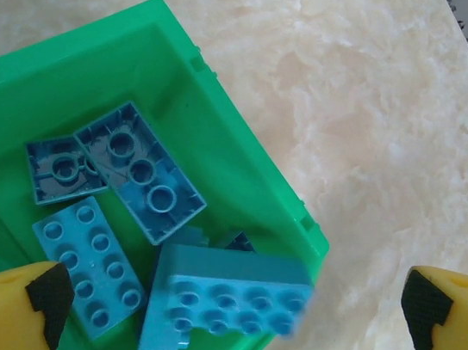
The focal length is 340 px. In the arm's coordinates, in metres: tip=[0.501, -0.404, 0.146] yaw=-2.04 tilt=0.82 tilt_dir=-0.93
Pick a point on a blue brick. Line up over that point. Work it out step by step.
Blue brick: pixel (77, 236)
Spot straight below the gripper: (174, 268)
Error right in the image ≈ -0.040 m
Error up in the image ≈ 0.013 m
Image right, in the arm's axes = (cos(yaw), sin(yaw)) = (cos(-2.04), sin(-2.04)) = (-0.452, -0.892)
Image up, in the arm's axes = (-sin(yaw), cos(yaw)) = (0.892, -0.452)
Move = error right * image right + error up * image up = -0.040 * (-0.452, -0.892) + 0.013 * (0.892, -0.452) = (0.030, 0.030) m
Target = tip + move = (0.501, -0.404) + (0.030, 0.030) = (0.531, -0.374) m
Distance to move = sqrt(0.030^2 + 0.030^2) = 0.042 m
Lined up already (within 0.02 m)? 0.042 >= 0.02, so no
